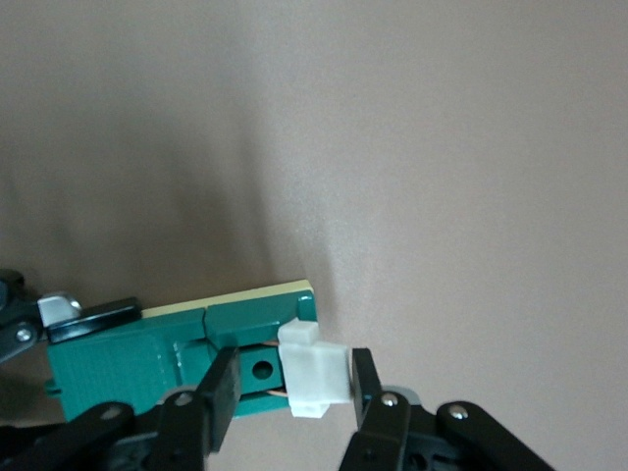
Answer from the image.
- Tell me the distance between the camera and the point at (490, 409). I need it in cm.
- approx. 23.8cm
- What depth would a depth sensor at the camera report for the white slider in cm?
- approx. 15.7cm
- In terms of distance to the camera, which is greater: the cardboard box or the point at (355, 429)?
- no cardboard box visible
